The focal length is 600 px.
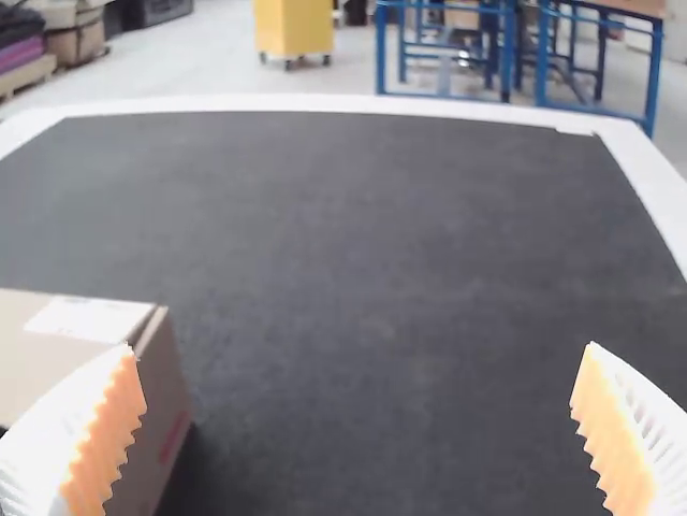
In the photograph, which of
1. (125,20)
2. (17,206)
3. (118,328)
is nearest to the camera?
(118,328)

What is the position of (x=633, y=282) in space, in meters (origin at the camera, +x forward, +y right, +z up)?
(0.491, 0.261, -0.010)

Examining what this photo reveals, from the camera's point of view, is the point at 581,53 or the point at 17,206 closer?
the point at 17,206

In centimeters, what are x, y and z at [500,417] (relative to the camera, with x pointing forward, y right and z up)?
(35.7, 9.5, -9.3)

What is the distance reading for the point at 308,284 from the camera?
49.8cm

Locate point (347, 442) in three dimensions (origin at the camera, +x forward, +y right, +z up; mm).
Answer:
(343, -3, -103)

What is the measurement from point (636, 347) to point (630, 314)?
0.152 ft

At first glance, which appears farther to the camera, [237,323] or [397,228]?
[397,228]

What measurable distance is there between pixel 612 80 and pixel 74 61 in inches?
226.04

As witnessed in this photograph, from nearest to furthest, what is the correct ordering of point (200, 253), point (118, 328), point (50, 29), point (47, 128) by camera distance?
point (118, 328)
point (200, 253)
point (47, 128)
point (50, 29)

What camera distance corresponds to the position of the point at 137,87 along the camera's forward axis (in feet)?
14.735

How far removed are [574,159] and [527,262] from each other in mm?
330

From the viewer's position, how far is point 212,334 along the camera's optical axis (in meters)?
0.436

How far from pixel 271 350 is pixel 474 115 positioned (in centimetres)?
67.3

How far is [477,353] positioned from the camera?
415 mm

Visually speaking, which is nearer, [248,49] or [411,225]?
[411,225]

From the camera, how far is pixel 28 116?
1.127 meters

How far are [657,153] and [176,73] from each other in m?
4.760

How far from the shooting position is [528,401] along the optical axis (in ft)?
1.206

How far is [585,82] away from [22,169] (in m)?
4.829

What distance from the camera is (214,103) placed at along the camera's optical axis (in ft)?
3.425

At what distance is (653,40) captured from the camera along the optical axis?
2.779 metres

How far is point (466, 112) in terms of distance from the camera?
965mm
